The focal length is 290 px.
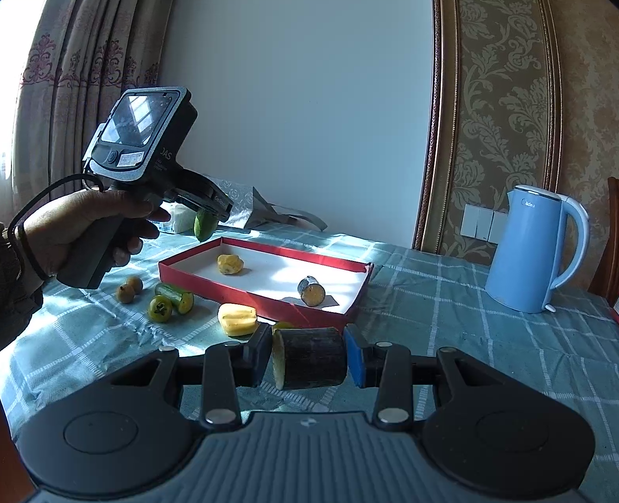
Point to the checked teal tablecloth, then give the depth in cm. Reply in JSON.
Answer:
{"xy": [448, 332], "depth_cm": 37.6}

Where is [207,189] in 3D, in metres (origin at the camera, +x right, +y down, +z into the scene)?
(-0.094, -0.057, 0.258)

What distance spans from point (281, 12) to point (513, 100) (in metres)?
0.86

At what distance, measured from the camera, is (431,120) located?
703mm

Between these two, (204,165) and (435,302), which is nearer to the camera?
(435,302)

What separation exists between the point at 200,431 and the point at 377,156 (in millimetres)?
914

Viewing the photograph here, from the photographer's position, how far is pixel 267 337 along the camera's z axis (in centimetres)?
11.9

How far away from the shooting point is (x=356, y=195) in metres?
0.93

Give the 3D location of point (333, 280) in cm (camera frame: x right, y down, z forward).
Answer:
(4.2, 5.0, 50.1)

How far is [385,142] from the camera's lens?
33.29 inches

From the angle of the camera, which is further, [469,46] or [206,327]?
[469,46]

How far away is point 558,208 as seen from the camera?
38.4 centimetres

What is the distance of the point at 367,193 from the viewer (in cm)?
91.0

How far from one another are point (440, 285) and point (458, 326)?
152mm

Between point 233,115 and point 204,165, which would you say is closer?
point 233,115

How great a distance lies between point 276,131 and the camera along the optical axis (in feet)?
3.23

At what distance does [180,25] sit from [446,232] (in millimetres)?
1487

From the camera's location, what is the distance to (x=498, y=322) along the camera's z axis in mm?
404
